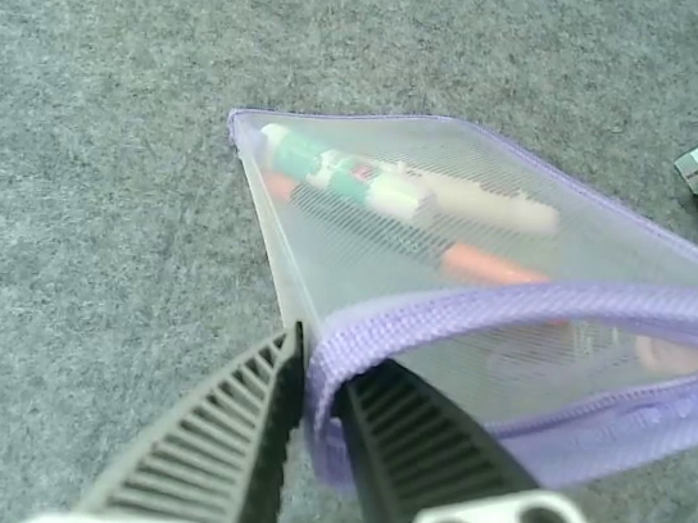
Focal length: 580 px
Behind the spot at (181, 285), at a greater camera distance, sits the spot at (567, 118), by 0.051 meters.
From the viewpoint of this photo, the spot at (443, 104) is 0.317 meters away.
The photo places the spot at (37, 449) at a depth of 0.253 meters.
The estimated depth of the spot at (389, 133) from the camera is 0.283 meters.
